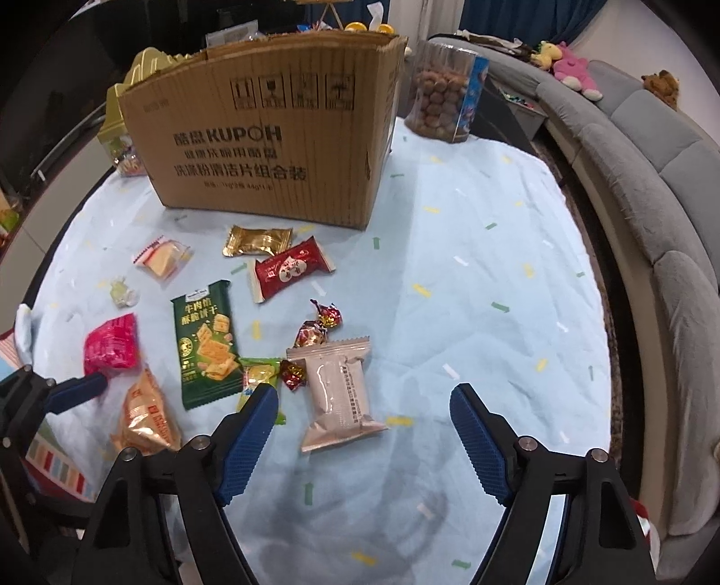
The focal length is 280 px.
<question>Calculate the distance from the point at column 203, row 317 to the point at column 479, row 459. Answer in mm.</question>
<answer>188 millimetres</answer>
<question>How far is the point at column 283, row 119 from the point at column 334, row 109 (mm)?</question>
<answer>35 millimetres</answer>
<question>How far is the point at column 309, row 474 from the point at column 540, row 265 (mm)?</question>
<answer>259 millimetres</answer>
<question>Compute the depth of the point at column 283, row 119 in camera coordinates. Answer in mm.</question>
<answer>142 millimetres</answer>
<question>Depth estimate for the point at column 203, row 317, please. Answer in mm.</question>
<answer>175 millimetres</answer>
